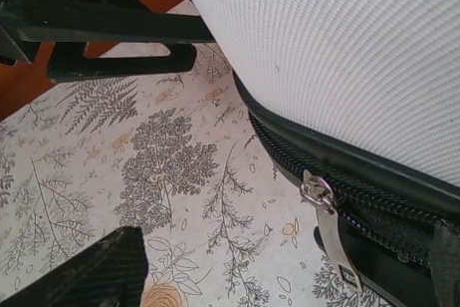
Is the black zipper @ (357,199) positioned left of the gripper? Return JSON.
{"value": false}
Straight-line from the fingertips, is the silver zipper slider @ (316,191) further than 0.4 inches away? Return JSON.
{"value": true}
